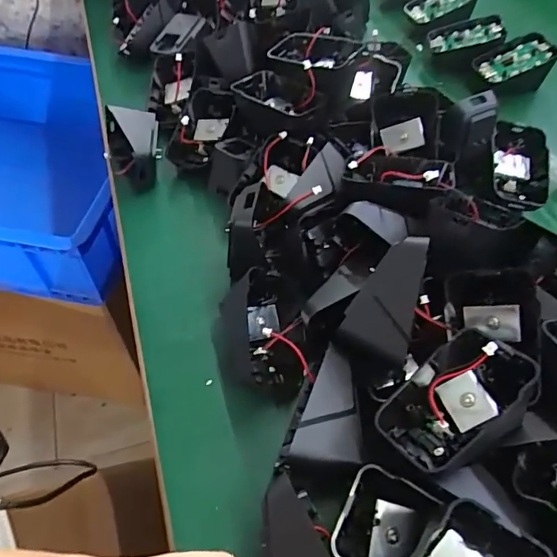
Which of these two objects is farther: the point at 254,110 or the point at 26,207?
the point at 26,207

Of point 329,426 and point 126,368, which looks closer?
point 329,426

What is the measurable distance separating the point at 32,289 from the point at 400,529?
0.626m

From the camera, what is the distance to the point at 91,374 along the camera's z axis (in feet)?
3.126

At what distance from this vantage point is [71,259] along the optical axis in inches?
24.48

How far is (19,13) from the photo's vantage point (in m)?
0.959

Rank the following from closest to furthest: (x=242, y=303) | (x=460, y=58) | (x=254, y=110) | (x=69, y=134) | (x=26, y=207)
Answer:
(x=242, y=303) < (x=254, y=110) < (x=460, y=58) < (x=69, y=134) < (x=26, y=207)

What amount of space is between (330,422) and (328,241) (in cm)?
12.9

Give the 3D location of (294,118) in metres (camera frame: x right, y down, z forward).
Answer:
(0.011, -0.116, 0.363)

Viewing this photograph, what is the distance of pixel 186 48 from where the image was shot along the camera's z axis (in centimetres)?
43.8

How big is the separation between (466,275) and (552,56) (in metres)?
0.330

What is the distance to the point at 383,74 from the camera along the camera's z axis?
423 mm

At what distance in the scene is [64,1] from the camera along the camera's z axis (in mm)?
966

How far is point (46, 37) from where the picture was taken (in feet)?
3.258

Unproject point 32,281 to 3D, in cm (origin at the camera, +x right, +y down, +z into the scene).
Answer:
(-33.8, 0.4, 68.7)

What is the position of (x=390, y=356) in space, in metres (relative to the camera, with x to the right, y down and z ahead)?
(0.057, 0.040, 0.254)

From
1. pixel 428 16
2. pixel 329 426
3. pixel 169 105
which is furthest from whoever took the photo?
pixel 428 16

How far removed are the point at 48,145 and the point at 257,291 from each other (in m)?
0.792

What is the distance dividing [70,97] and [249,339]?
73.4 centimetres

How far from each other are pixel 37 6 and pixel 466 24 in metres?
0.827

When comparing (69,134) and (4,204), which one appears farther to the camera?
(4,204)

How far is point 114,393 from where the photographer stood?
100.4 centimetres

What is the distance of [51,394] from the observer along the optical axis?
104.5 centimetres
